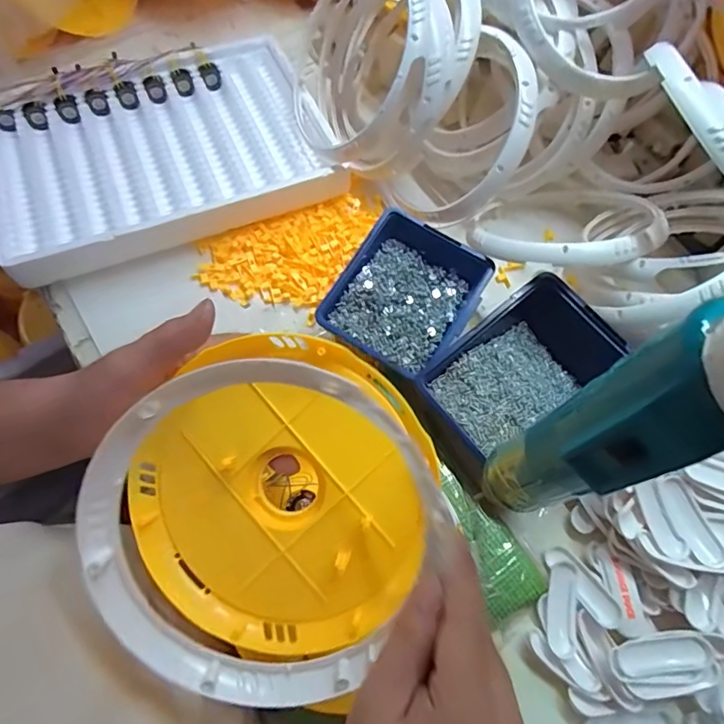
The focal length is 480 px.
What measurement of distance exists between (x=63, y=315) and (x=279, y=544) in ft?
1.111

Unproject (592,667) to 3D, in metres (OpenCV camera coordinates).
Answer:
(0.178, 0.236, 0.375)

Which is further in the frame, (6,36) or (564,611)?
(6,36)

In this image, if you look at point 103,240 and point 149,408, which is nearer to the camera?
point 149,408

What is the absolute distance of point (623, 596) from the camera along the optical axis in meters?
0.391

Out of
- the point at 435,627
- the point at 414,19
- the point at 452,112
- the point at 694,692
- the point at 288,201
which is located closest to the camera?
the point at 435,627

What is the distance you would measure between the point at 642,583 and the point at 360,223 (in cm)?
42.7

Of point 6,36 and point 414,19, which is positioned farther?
point 6,36

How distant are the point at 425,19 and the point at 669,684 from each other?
1.853 feet

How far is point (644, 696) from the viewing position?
1.184ft

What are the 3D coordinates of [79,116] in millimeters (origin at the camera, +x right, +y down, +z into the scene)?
(-322, -280, 552)

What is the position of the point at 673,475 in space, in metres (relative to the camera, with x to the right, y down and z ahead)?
(0.250, 0.091, 0.389)

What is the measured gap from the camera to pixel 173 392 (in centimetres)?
23.3

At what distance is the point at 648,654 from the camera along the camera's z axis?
1.222 feet

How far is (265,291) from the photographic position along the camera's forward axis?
0.497 m

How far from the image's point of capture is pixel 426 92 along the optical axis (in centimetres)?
43.4

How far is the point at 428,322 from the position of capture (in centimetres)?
45.8

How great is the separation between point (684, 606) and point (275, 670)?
329mm

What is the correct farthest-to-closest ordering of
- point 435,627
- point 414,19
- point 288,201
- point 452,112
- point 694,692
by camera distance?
point 452,112
point 288,201
point 414,19
point 694,692
point 435,627

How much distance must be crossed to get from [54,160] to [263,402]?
0.466m

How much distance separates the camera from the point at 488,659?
0.711ft

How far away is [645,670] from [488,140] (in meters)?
0.486

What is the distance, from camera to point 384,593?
0.292m
